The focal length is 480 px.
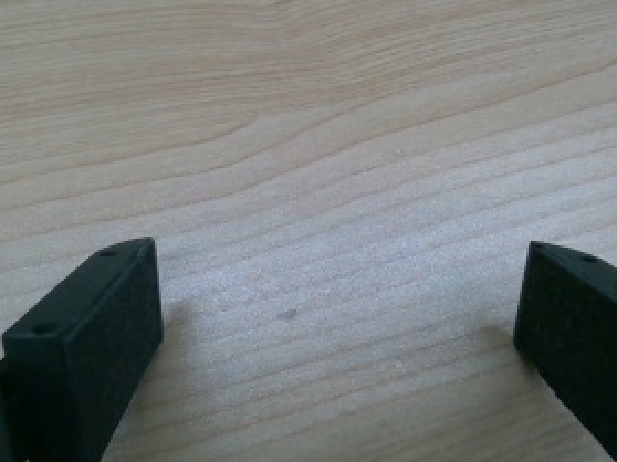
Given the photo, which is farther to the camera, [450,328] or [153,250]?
[450,328]

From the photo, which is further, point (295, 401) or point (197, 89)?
point (197, 89)

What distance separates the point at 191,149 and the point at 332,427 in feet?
0.264

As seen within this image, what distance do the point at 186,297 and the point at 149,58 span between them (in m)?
0.079

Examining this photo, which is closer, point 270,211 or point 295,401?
point 295,401

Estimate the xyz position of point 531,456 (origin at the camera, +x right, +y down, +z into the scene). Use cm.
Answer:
(4.7, 4.7, 10.1)

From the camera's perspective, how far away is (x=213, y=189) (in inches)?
4.98

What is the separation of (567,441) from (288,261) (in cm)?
7.2

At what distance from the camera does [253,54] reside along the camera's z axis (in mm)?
149

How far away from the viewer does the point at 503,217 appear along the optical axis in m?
0.126

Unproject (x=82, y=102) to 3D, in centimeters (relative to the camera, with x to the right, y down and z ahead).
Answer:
(-6.6, -3.7, 13.8)

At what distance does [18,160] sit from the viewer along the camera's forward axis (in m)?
0.129

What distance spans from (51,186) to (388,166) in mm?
90

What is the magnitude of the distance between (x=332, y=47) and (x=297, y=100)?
2.4 centimetres

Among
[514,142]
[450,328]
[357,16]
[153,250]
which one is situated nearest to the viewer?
[153,250]

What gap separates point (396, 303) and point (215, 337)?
43mm

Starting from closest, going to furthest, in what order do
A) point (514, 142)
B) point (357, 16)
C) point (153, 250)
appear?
point (153, 250)
point (514, 142)
point (357, 16)

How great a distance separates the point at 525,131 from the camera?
139mm

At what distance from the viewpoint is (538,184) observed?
0.428ft

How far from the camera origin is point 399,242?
12.2 centimetres

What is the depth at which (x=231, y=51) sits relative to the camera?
5.87 inches

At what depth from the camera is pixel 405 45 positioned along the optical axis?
6.02 inches

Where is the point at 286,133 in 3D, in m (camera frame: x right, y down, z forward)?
(-0.006, -0.027, 0.135)
